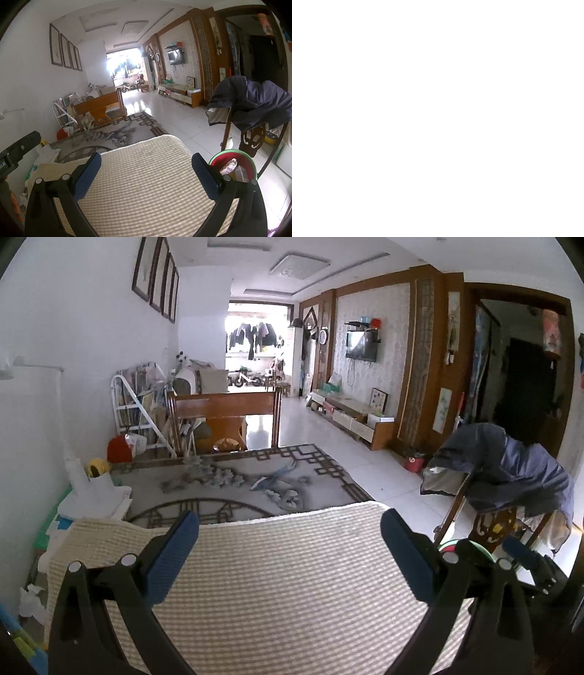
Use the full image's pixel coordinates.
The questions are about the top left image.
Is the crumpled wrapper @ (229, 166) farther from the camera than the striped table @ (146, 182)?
yes
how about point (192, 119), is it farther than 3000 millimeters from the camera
no
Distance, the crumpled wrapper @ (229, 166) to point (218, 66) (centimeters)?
217.9
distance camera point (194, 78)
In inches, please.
99.9
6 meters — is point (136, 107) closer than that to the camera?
yes
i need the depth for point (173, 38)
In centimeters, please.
255.1
